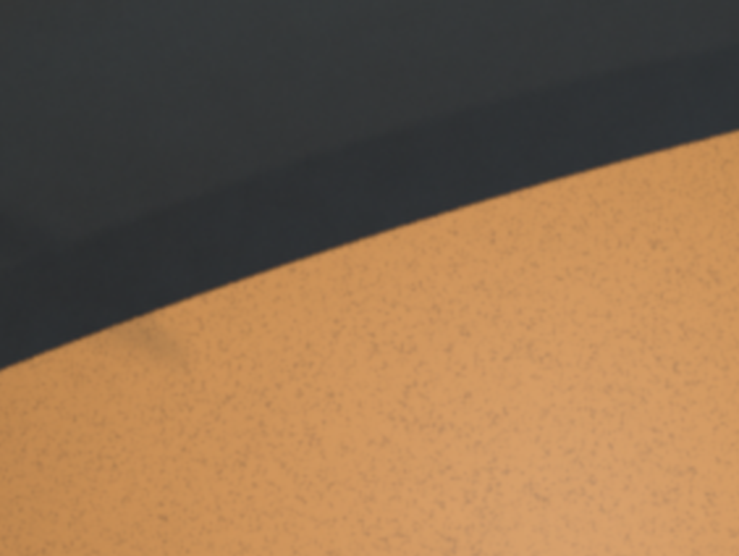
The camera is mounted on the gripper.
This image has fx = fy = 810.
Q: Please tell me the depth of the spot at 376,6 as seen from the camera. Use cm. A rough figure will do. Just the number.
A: 64
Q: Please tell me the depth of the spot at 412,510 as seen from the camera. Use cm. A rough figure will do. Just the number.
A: 38
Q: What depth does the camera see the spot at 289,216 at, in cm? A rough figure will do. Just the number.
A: 86
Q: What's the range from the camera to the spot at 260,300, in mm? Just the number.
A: 441
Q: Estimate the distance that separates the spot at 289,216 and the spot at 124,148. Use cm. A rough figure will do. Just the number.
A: 22
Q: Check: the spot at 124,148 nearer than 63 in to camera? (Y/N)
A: Y
